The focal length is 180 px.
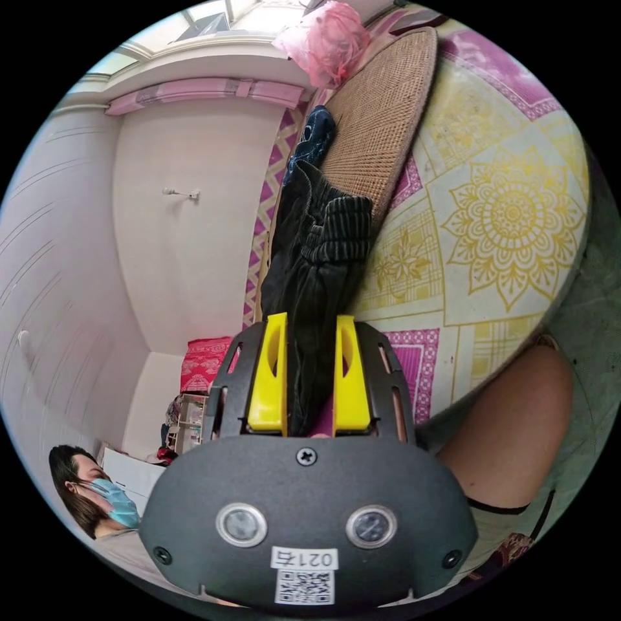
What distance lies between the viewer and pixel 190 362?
106.33 inches

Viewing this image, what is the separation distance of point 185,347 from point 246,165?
3.300 m

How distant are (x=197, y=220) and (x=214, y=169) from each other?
63.9 centimetres

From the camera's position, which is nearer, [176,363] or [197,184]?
[197,184]

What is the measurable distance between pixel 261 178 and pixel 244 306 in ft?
5.931

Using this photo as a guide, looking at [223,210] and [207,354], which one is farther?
[207,354]

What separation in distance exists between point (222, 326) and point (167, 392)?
1.739m

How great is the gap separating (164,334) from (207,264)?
1848 mm

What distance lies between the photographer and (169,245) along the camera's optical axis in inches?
71.62

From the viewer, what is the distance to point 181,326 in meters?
2.738

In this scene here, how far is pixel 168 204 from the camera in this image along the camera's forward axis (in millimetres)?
1482

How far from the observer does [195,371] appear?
8.567ft

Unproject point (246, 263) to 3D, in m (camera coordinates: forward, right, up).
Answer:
(2.254, -0.888, 0.725)

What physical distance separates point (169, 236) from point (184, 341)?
2.035 meters

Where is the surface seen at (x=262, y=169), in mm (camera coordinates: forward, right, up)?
(1519, -551, 1572)

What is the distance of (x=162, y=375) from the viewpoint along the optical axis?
2.770 m

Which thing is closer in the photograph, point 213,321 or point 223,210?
point 223,210

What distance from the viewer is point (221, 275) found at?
2.292 metres

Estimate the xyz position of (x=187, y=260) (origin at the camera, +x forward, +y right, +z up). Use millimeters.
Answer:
(2027, -1679, 775)

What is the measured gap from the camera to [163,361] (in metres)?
2.970

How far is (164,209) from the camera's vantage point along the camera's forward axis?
4.952 feet
